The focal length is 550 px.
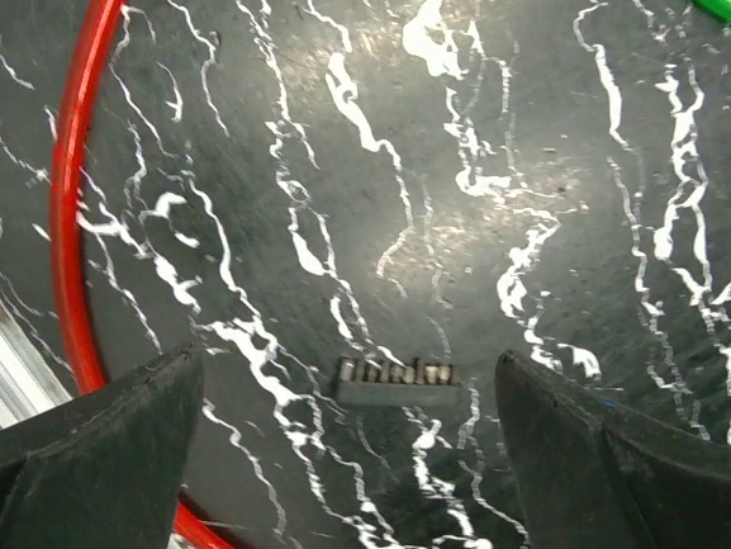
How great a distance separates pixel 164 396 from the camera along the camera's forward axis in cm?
11.6

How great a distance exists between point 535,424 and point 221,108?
8.89 inches

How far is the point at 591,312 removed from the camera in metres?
0.350

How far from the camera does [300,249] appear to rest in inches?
11.84

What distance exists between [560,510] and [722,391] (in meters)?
0.363

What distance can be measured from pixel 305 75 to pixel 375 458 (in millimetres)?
227

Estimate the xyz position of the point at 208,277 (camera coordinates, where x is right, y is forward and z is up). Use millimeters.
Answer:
(-84, 293, -1)

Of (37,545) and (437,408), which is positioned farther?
(437,408)

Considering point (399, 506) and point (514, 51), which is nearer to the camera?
point (514, 51)

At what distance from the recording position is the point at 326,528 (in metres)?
0.342

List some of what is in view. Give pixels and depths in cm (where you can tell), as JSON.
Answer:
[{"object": "red cable", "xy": [71, 236]}, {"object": "small black strip", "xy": [397, 379], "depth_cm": 32.8}]

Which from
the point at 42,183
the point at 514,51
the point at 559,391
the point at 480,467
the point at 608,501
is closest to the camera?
the point at 608,501

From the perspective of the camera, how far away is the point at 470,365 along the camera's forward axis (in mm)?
339

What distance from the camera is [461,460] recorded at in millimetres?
353

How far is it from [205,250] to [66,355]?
92 mm

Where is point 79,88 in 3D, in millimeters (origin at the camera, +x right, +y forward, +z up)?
(-134, 254, 87)

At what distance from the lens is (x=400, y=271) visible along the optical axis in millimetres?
316

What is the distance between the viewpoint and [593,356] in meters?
0.358
